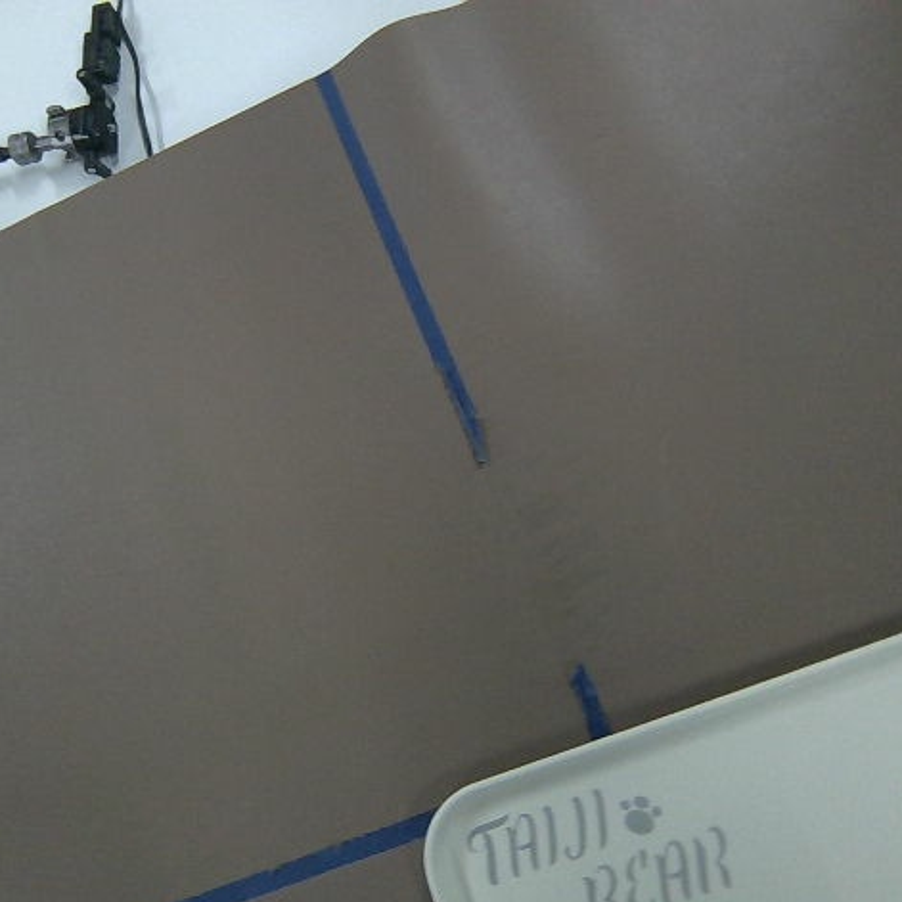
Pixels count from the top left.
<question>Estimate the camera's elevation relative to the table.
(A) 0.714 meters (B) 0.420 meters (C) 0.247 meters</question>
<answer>(B)</answer>
